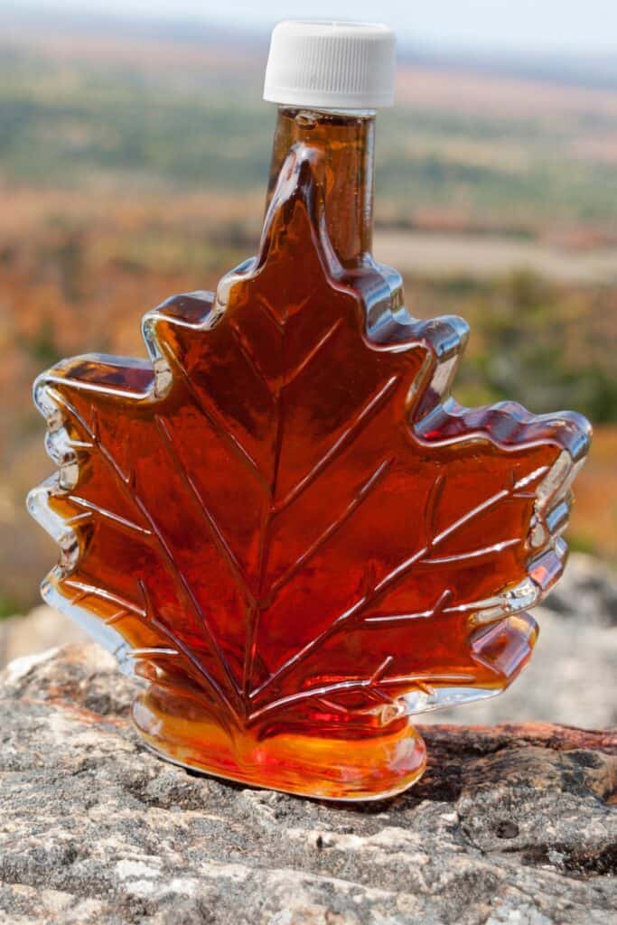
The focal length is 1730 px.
The image puts the maple leaf shaped bottle seen at column 302, row 483 at a depth of 39 cm.
The estimated depth of the bottle base from the camera is 40 cm.
The distance of the white plastic cap seen at column 331, row 65 from the maple leaf shaped bottle seen at column 302, row 483 is about 9 cm.
The image puts the white plastic cap at a depth of 37 cm.
The distance from the bottle base seen at column 285, row 755 to the spot at pixel column 197, row 695 is 3 cm.
The image puts the spot at pixel column 197, row 695 at a depth of 41 cm.
From the look of it, the spot at pixel column 209, row 705 is 41 cm from the camera.
